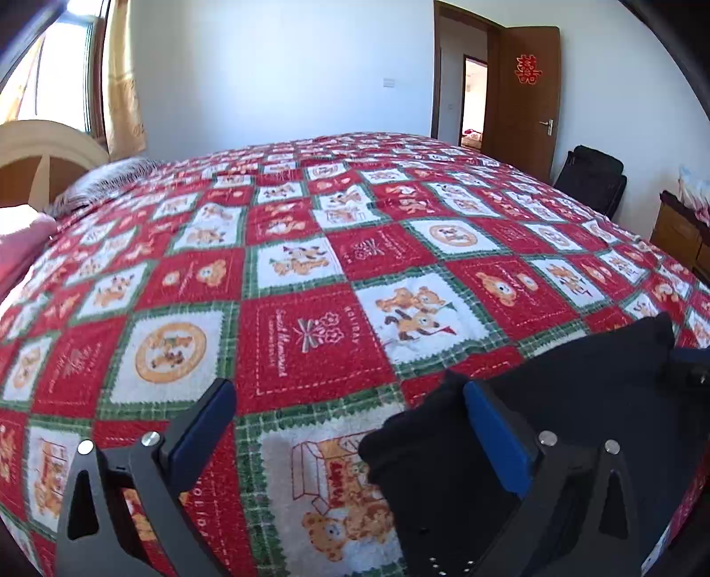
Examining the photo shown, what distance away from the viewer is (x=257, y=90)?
1536 millimetres

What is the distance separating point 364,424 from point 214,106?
92.44 inches

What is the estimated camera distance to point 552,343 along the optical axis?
5.88 inches

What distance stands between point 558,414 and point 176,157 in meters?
2.491

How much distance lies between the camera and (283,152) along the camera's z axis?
2.490 feet

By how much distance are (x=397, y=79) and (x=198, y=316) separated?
251.1 centimetres

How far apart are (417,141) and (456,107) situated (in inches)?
139.27

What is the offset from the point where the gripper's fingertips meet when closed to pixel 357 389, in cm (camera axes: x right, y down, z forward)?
(0.6, 1.0, 0.7)

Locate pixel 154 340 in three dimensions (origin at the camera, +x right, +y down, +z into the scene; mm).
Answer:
(-130, 25, 149)

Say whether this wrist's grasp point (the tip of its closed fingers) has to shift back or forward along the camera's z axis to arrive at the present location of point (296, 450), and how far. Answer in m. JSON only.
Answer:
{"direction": "back", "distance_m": 0.021}

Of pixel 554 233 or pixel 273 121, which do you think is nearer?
pixel 554 233

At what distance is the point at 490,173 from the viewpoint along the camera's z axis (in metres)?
0.595

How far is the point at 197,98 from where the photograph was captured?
141.7 centimetres

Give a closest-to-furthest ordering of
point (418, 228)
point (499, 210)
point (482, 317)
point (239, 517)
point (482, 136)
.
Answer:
point (239, 517)
point (482, 317)
point (418, 228)
point (499, 210)
point (482, 136)

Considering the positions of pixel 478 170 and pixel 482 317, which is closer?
pixel 482 317

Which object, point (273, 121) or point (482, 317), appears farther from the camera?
point (273, 121)

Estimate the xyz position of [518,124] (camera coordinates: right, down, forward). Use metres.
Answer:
(1.651, -1.720, 1.799)

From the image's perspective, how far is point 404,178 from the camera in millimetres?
446

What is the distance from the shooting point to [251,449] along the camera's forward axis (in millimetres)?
108

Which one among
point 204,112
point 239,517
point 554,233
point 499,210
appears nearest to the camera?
point 239,517

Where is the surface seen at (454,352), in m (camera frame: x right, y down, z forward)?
(0.065, 0.030, 0.154)

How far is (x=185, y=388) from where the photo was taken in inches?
5.03

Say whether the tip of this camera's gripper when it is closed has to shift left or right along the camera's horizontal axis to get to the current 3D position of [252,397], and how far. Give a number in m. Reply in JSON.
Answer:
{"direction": "left", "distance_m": 0.049}

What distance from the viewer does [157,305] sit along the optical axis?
0.178 m

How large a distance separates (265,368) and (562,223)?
52.4cm

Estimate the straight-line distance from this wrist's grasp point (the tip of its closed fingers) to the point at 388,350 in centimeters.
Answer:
3.8

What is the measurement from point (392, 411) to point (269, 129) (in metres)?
2.280
